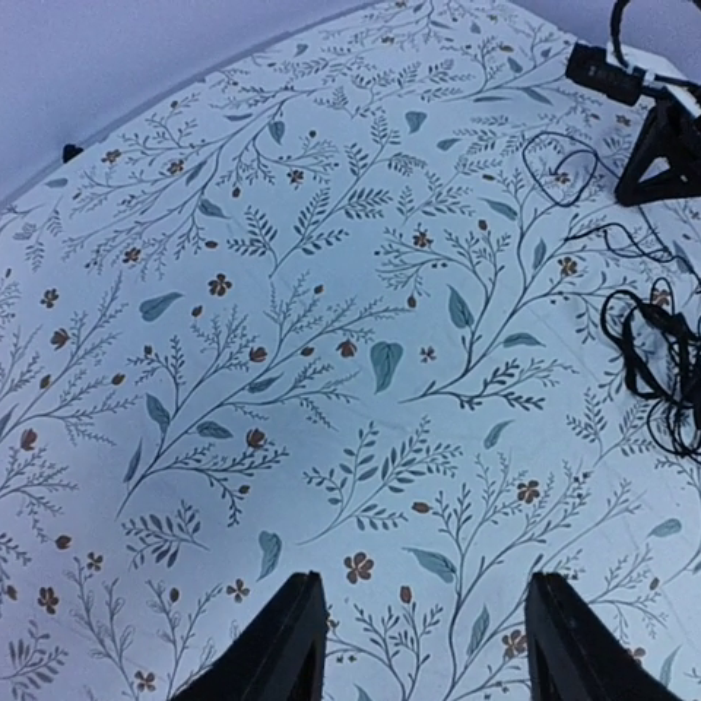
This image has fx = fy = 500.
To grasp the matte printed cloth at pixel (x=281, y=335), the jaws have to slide left.
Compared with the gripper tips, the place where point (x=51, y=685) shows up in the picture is lower.
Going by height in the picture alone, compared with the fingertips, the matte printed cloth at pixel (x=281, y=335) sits higher.
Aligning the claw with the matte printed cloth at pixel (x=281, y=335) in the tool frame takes 91 mm left and 38 mm down.
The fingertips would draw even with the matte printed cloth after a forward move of 213 mm.
